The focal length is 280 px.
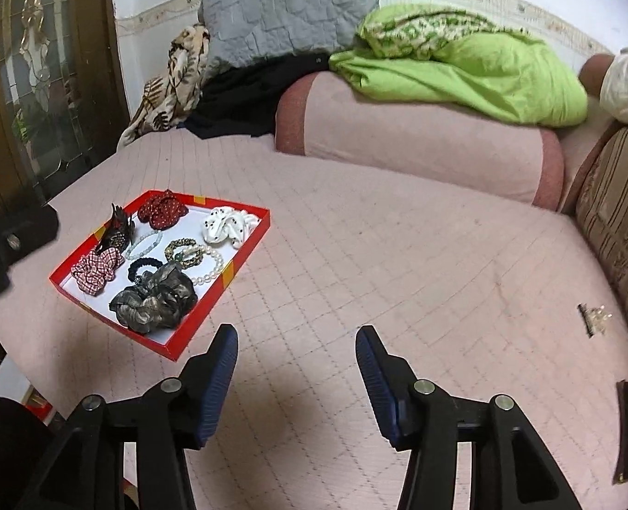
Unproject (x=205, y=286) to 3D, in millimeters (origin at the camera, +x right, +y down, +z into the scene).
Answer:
(-134, 39, 335)

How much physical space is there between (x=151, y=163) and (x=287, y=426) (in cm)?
70.7

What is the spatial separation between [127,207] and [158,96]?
575 mm

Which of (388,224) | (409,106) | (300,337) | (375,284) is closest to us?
(300,337)

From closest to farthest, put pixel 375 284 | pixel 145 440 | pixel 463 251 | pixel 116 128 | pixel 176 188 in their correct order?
pixel 145 440 < pixel 375 284 < pixel 463 251 < pixel 176 188 < pixel 116 128

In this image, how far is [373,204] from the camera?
503mm

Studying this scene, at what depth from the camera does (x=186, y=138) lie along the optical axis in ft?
2.428

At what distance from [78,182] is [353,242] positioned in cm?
80.5

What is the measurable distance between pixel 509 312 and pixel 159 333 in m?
0.439

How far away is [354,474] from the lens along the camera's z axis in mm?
186

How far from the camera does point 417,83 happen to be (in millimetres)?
537

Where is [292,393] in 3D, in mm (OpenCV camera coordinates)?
(-18, 130, 244)

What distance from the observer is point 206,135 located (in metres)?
0.729

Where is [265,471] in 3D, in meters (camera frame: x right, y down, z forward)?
(-0.038, 0.182, 0.186)

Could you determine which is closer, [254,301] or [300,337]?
[300,337]

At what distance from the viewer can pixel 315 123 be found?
655 millimetres

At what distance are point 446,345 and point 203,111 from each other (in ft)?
2.917

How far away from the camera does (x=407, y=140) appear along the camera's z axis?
1.994ft

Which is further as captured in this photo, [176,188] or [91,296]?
[176,188]

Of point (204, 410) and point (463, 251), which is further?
point (463, 251)

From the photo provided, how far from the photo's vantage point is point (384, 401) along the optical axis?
7.7 cm

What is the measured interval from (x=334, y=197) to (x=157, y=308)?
0.371 metres

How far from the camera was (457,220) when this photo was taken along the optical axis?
47.8 cm
